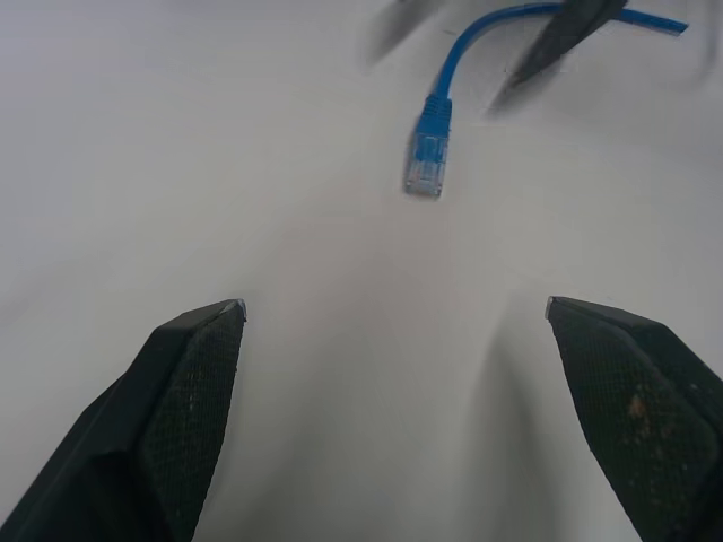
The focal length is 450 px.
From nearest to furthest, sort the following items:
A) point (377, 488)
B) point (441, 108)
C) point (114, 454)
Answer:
point (114, 454) → point (377, 488) → point (441, 108)

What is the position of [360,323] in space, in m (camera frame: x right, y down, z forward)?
(0.000, 0.013, 0.118)

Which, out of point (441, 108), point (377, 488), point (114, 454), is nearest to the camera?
point (114, 454)

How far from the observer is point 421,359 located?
115 mm

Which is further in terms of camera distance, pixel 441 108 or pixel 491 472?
pixel 441 108

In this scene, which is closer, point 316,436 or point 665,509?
point 665,509

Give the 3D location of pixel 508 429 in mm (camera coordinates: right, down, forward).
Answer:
(36, 38, 107)

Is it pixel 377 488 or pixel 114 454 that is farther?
pixel 377 488

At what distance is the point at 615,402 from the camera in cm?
7.4

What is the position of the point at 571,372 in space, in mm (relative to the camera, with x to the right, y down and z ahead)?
(43, 20, 90)

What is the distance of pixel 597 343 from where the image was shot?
80 millimetres

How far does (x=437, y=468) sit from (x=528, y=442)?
23mm

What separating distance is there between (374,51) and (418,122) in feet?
0.15

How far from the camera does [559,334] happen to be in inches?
3.71

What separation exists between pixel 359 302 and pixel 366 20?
0.13m

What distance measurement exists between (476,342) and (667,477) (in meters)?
0.06

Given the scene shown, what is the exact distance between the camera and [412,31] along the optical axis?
19.0 centimetres

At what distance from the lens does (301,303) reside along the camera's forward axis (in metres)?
0.12

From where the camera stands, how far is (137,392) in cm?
6.3

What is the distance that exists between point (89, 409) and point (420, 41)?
0.18 metres

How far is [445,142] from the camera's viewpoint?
15.2 centimetres

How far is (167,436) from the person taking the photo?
0.06 metres

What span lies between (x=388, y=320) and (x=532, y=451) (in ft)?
0.15
